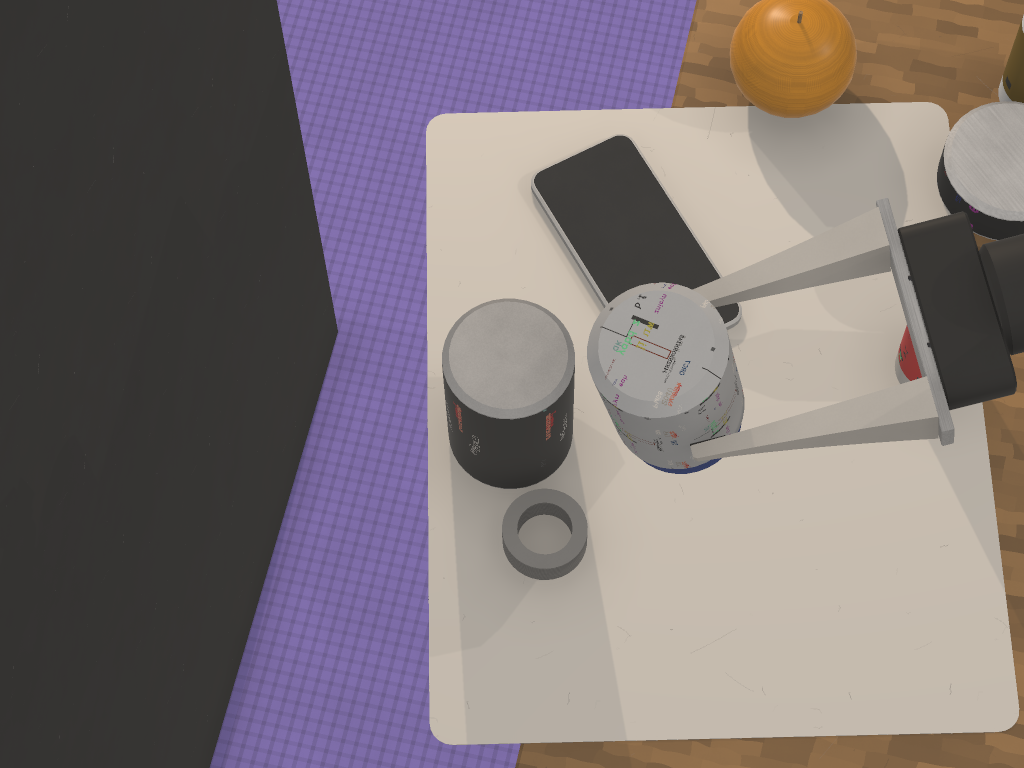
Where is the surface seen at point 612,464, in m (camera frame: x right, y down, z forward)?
(0.060, 0.048, 1.329)

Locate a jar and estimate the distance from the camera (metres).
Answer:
(666,374), 1.001 metres

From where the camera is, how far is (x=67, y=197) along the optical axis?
1.335 meters

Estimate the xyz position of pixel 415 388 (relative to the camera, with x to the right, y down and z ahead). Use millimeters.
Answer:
(-97, 4, 2240)

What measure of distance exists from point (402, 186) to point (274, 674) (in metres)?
0.541

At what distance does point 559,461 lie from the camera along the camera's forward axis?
1.316 metres

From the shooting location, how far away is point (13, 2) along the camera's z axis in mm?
1181

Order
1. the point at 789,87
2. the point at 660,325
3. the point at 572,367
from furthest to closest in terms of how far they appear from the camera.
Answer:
the point at 789,87
the point at 572,367
the point at 660,325

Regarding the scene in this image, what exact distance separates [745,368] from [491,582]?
0.205 metres

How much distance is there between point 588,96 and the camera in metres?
2.382

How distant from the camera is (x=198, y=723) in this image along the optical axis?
199.2 centimetres

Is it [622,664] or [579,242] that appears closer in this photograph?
[622,664]

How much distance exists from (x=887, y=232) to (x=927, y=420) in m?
0.094

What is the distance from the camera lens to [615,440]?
133.5cm

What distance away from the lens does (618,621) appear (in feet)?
4.224

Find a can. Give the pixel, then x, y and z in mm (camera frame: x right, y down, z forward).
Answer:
(509, 392), at (-1, 5, 1228)

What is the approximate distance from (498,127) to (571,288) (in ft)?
0.408

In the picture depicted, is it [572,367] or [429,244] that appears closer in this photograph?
[572,367]

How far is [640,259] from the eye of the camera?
1377 millimetres
